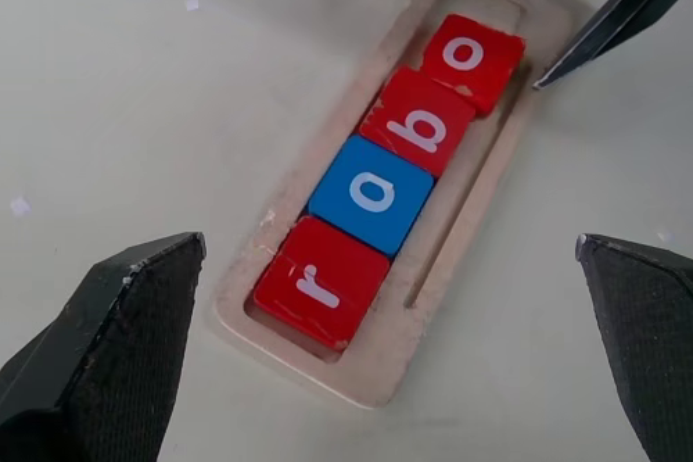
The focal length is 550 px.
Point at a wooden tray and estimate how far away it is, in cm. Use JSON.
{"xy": [365, 373], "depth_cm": 15.6}
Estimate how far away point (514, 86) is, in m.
0.199
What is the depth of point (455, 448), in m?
0.155
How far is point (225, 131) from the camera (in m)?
0.186
